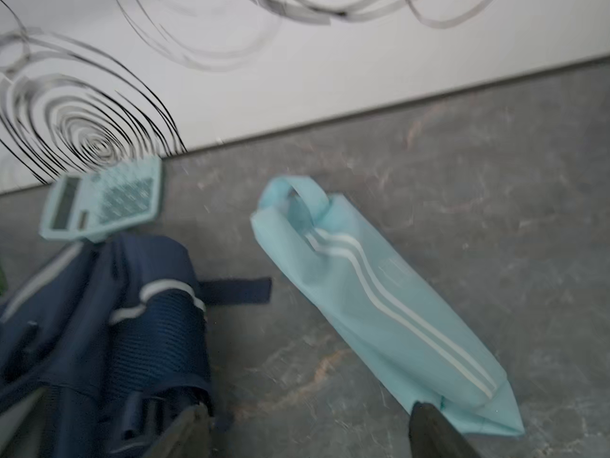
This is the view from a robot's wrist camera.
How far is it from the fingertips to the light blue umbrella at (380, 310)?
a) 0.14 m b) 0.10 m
a) 0.14 m
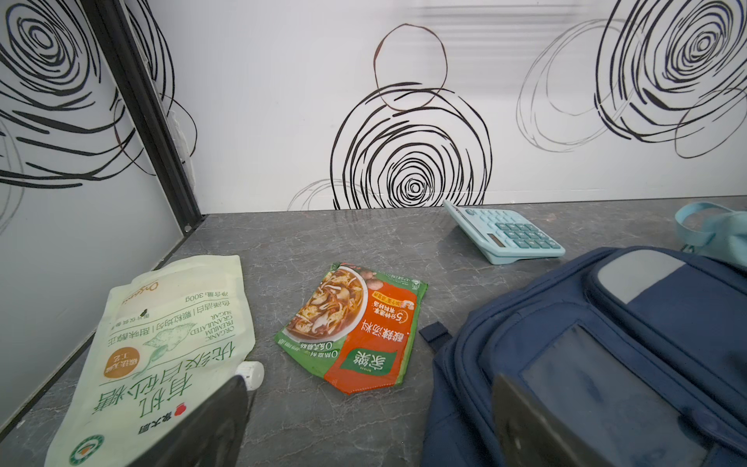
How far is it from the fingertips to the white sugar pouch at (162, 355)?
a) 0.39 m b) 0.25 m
b) 0.25 m
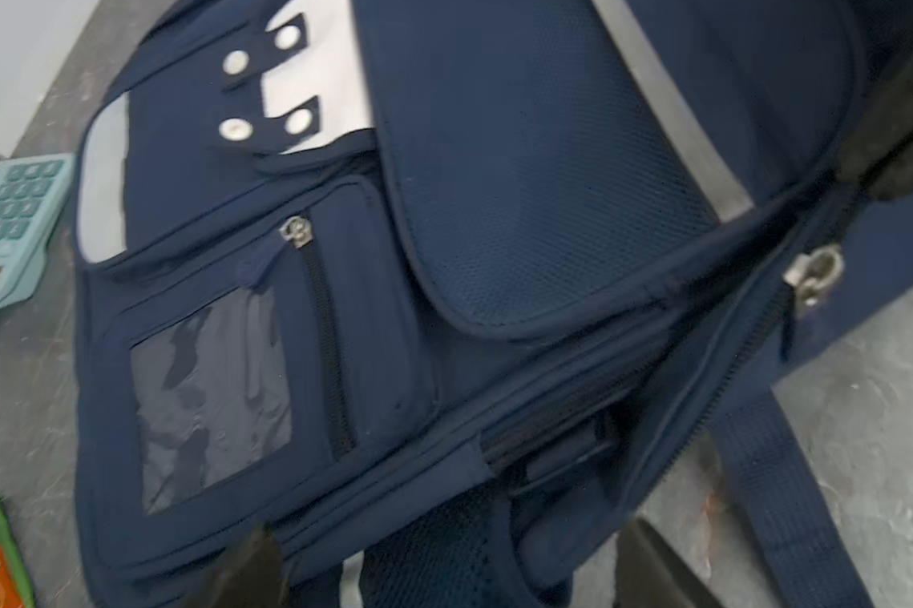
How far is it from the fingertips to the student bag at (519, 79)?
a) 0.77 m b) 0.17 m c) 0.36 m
b) 0.17 m
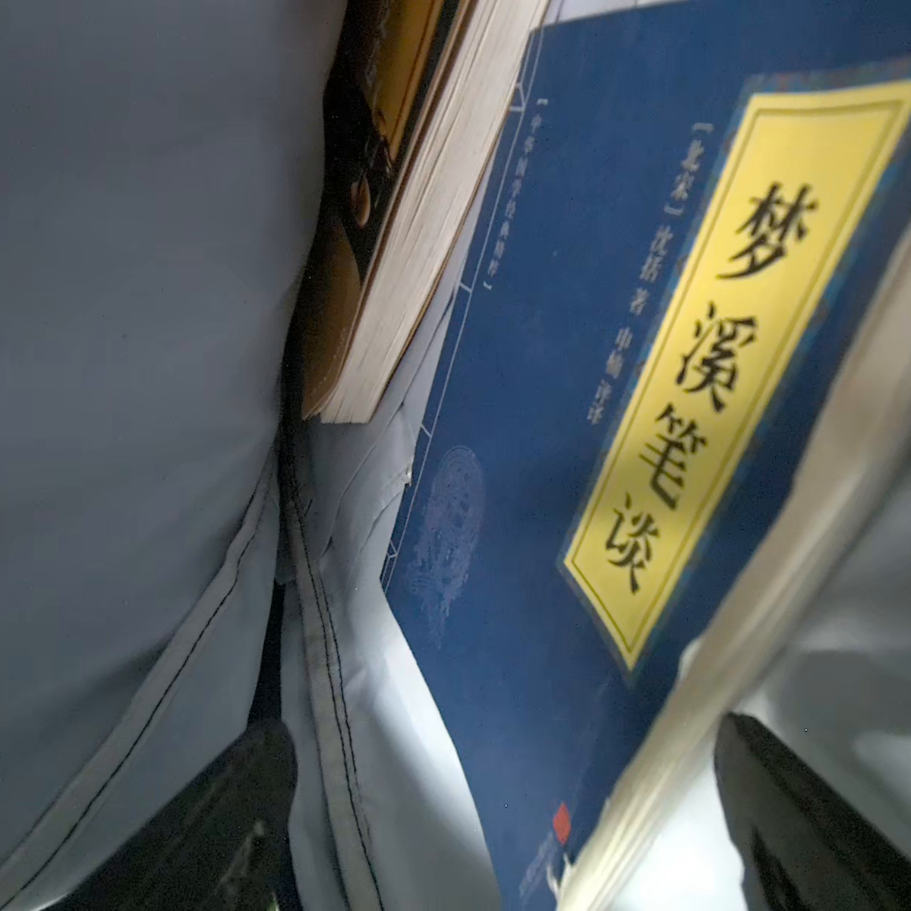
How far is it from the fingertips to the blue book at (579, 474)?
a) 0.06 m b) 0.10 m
a) 0.06 m
